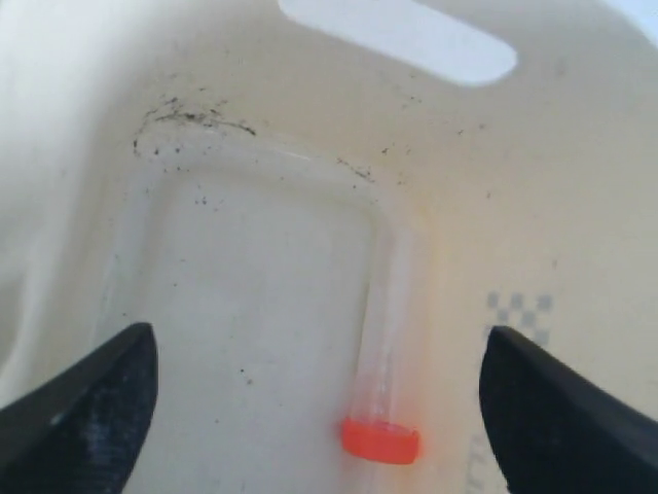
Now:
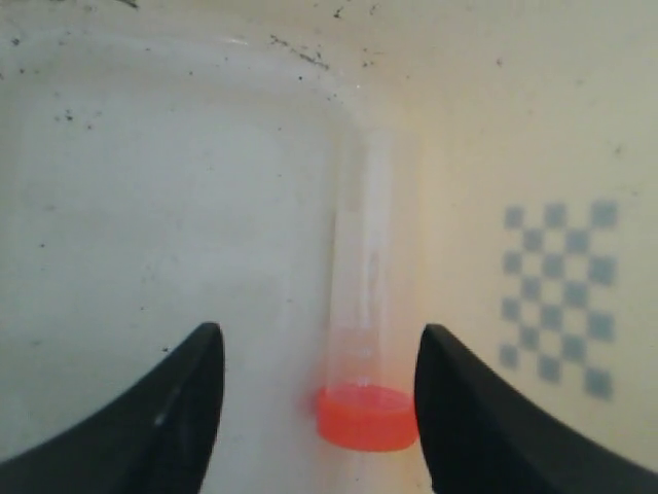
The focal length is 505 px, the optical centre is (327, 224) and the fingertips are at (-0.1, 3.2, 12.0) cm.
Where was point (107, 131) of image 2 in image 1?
[225, 213]
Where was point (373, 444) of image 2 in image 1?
[383, 457]
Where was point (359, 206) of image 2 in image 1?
[385, 282]
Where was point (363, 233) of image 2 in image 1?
[387, 302]
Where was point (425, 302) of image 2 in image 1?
[428, 359]
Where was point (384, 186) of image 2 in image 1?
[404, 269]
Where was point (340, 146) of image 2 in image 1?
[376, 236]
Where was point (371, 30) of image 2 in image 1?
[406, 163]
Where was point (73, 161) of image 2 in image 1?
[202, 230]
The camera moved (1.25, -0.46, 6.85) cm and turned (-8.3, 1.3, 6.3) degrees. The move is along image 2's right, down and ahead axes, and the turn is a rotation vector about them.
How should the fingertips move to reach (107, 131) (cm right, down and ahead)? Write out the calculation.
Same point in image 1: (225, 213)
Lens distortion: small
With the camera's turn undone = (225, 213) rotated by (8.3, -1.3, -6.3) degrees = (207, 151)
Disparity in x = 207 - 107 = 100 px
Pixels from centre = 207 - 327 = -120 px
Depth = (focal length · move right - pixels from centre · move ahead) / disparity = (505 · 1.25 - (-120) · 6.85) / 100 = (631.25 - (-822)) / 100 = 1453.25 / 100 = 14.5 cm
Right of the camera = (x - centre x) · depth / focal length = (107 - 327) · 14.5 / 505 = -6.3 cm
Down from the camera = (y - centre y) · depth / focal length = (131 - 224) · 14.5 / 505 = -2.7 cm
Offset = (right, down, depth) - fingertips = (-6.3, -2.7, 14.5) - (-0.1, 3.2, 12.0) = (-6.2, -5.9, 2.5) cm
Would the fingertips close on that exact spot? no
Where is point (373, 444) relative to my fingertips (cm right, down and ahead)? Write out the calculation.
Same point in image 1: (383, 457)
Lens distortion: small
With the camera's turn undone = (383, 457) rotated by (8.3, -1.3, -6.3) degrees = (389, 367)
Disparity in y = 367 - 444 = -77 px
Pixels from centre = 367 - 224 = 143 px
Depth = (focal length · move down - pixels from centre · move ahead) / disparity = (505 · (-0.46) - 143 · 6.85) / (-77) = (-232.3 - 979.55) / (-77) = -1211.85 / (-77) = 15.7 cm
Right of the camera = (x - centre x) · depth / focal length = (373 - 327) · 15.7 / 505 = 1.4 cm
Down from the camera = (y - centre y) · depth / focal length = (444 - 224) · 15.7 / 505 = 6.8 cm
Offset = (right, down, depth) - fingertips = (1.4, 6.8, 15.7) - (-0.1, 3.2, 12.0) = (1.5, 3.6, 3.7) cm
Would the fingertips close on that exact spot? no
